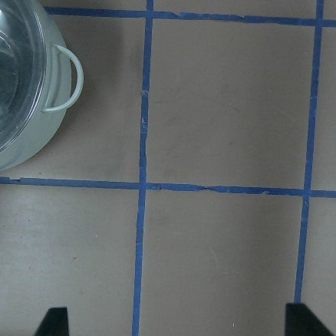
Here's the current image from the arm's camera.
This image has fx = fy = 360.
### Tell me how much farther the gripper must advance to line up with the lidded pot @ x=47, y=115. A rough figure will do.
about 25cm

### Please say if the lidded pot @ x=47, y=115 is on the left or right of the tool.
left

